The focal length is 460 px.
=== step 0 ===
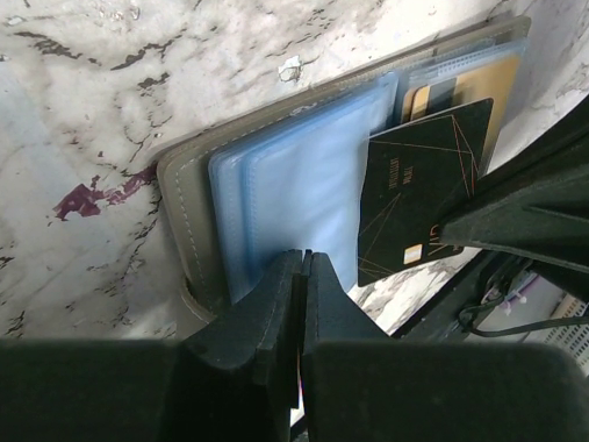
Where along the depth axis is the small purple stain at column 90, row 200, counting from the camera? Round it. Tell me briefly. About 4 inches from the camera.
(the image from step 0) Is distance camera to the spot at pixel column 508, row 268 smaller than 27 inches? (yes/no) Yes
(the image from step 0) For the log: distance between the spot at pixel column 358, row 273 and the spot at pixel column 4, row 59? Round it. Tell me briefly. I get 6 inches.
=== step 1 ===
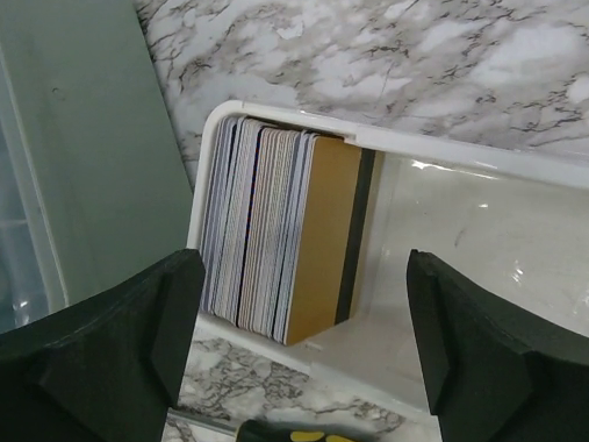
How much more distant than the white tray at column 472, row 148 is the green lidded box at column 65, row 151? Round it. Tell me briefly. Just about 2 inches.
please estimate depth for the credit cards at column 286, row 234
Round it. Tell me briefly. It's roughly 7 inches from the lens.
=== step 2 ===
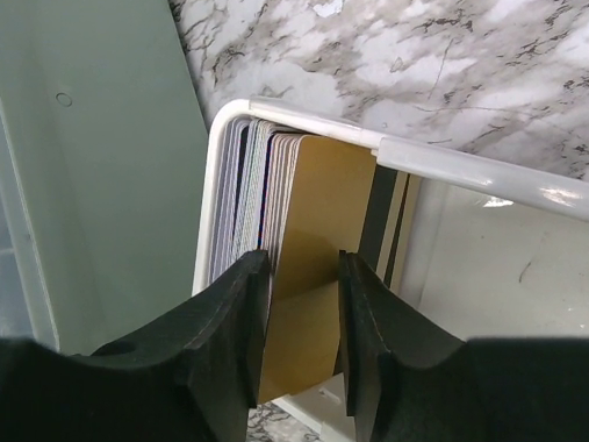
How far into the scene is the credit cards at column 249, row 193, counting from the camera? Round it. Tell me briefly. Roughly 6 inches.
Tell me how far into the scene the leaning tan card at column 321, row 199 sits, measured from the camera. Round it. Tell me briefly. Its depth is about 6 inches.
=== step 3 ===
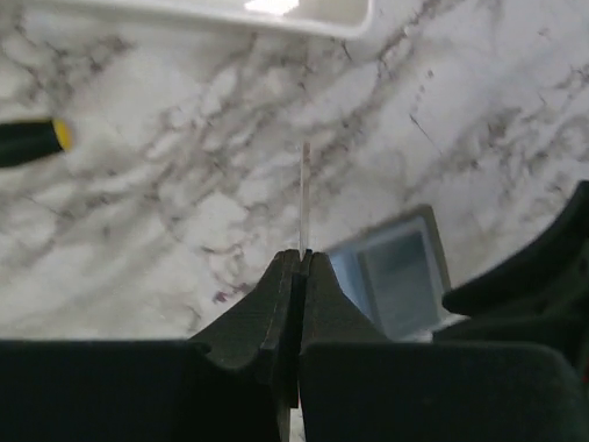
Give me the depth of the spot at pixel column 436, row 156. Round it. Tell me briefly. 14 inches from the camera.
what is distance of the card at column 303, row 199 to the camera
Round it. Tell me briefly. 13 inches, roughly.
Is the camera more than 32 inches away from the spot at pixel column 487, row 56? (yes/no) No
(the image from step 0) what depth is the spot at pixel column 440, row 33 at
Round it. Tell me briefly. Around 6 inches.
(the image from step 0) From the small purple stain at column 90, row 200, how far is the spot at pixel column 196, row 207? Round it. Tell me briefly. 1 inch or so.
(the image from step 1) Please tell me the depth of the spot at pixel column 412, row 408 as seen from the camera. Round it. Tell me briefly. Maybe 6 inches.
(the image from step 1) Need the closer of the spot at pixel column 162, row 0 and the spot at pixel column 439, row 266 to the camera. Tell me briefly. The spot at pixel column 439, row 266 is nearer the lens.
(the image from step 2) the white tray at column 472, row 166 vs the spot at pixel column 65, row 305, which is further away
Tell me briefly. It would be the spot at pixel column 65, row 305.
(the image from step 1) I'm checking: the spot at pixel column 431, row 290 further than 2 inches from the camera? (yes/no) Yes
